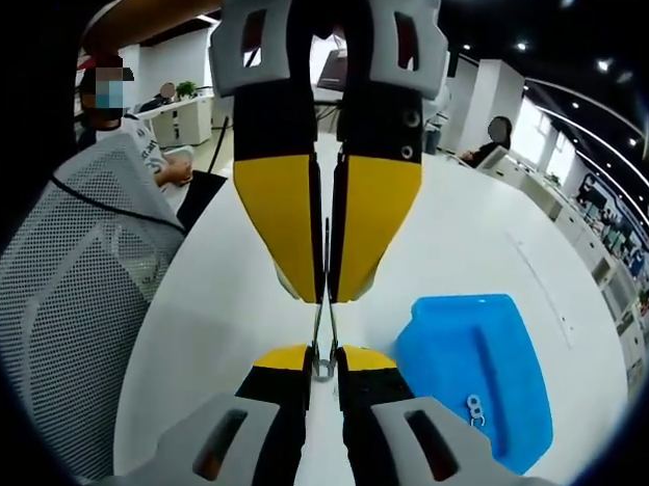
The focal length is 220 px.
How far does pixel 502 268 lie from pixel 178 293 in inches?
17.29

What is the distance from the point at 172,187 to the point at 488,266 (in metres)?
0.934

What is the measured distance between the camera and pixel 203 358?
0.135m

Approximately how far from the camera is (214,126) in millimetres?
3350

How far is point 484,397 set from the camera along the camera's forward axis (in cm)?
12.2

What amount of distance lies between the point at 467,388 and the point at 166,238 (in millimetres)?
347

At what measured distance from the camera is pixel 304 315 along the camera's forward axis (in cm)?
18.2

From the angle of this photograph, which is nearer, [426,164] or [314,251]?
[314,251]

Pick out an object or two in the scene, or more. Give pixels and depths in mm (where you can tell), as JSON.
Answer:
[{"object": "small blurred ring", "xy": [323, 367]}, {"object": "blue container", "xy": [492, 347], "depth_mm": 153}, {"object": "thin tweezers", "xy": [323, 331]}, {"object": "washers", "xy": [474, 410]}]

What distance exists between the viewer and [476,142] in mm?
3206

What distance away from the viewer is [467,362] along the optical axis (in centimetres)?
15.2

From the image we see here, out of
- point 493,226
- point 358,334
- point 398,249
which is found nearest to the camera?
point 358,334

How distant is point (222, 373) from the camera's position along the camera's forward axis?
131 millimetres

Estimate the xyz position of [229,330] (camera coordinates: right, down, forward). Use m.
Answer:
(-0.079, 0.072, 0.159)

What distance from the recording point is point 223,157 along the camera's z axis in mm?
2371

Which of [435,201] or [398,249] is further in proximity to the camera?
[435,201]

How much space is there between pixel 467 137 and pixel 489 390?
4852mm

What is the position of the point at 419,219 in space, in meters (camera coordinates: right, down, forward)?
(0.153, -0.038, 0.329)
